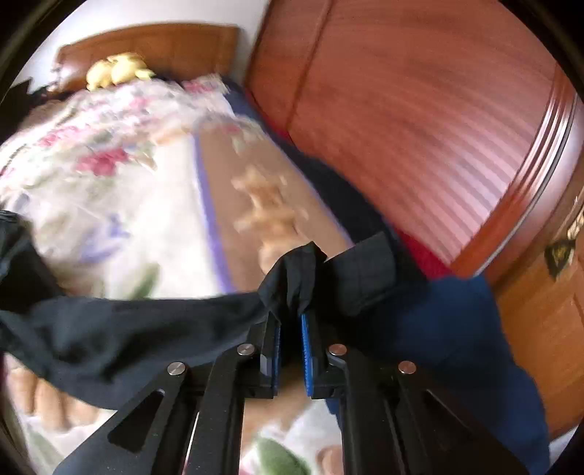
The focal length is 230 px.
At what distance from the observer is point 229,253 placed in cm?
19.8

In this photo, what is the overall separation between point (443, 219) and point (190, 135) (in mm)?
394

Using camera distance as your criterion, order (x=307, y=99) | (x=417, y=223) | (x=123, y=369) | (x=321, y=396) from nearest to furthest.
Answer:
(x=321, y=396), (x=123, y=369), (x=417, y=223), (x=307, y=99)

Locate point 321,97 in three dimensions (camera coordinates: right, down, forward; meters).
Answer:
(0.058, -0.342, 0.424)

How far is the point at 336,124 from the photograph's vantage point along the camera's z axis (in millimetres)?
401

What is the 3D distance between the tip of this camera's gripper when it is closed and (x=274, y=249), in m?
0.089

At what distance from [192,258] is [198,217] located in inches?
1.96

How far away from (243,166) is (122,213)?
16.7cm

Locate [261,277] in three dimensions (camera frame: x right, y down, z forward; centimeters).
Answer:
(-2.8, 2.4, 18.8)

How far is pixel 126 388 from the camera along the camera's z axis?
10.6 cm

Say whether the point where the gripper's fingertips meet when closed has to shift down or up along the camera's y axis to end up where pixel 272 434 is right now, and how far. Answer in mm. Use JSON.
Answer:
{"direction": "down", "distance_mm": 82}

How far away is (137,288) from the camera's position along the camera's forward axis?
0.163 meters

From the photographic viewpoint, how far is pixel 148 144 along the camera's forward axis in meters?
0.290

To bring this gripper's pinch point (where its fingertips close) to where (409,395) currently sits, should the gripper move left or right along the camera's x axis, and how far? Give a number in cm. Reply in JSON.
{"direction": "right", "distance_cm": 3.4}

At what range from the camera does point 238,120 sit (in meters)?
0.363

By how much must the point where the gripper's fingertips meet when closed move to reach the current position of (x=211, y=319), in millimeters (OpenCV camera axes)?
(-59, 13, 14)

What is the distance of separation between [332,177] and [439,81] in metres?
0.230

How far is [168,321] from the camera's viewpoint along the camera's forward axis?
13.6 centimetres

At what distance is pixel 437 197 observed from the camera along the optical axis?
0.831ft

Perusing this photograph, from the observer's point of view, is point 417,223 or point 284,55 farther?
point 284,55

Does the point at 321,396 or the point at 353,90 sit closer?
the point at 321,396

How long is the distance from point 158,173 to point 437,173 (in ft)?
1.221

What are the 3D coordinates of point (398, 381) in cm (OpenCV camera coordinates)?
(3.4, 4.4, 6.0)

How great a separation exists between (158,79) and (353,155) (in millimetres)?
1048

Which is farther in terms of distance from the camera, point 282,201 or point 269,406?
point 282,201

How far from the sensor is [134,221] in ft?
0.676

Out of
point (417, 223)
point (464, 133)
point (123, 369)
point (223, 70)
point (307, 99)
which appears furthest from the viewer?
point (223, 70)
